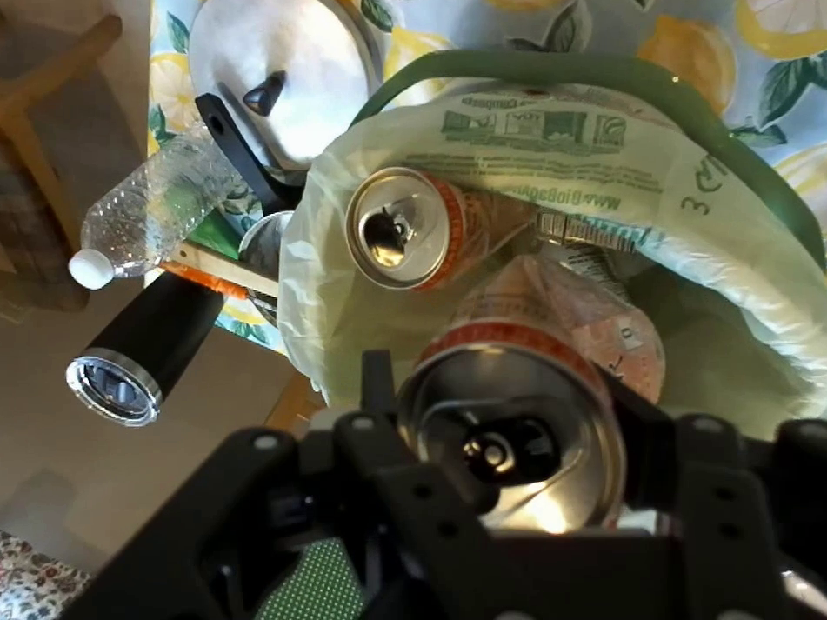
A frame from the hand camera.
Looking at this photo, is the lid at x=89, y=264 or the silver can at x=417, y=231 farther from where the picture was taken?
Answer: lid
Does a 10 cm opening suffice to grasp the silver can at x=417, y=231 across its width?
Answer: Yes
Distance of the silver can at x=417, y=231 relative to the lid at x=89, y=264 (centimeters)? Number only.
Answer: 27.3
